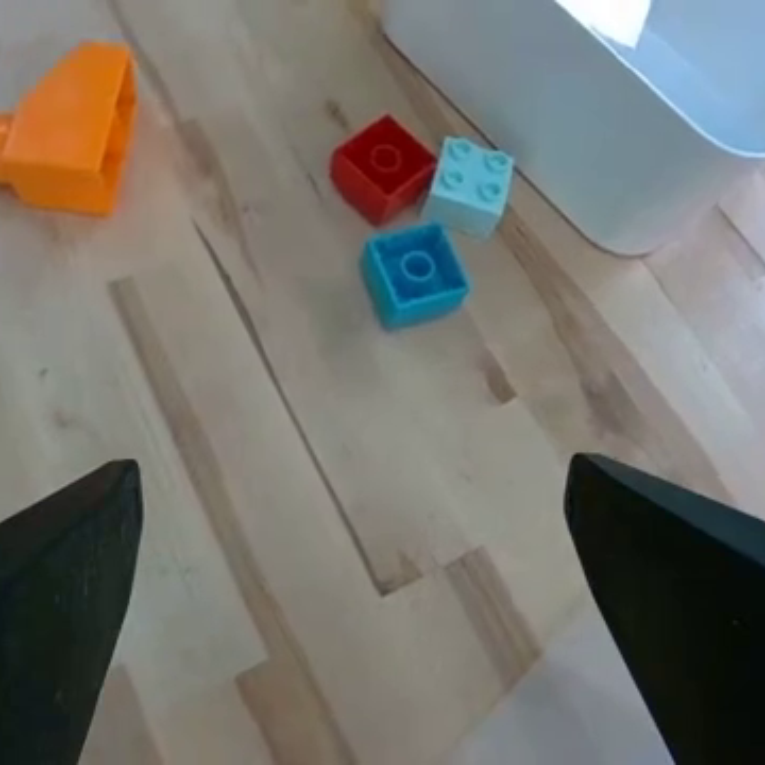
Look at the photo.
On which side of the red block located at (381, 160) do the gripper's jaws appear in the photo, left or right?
Left
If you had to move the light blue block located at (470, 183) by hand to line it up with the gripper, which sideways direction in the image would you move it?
Left
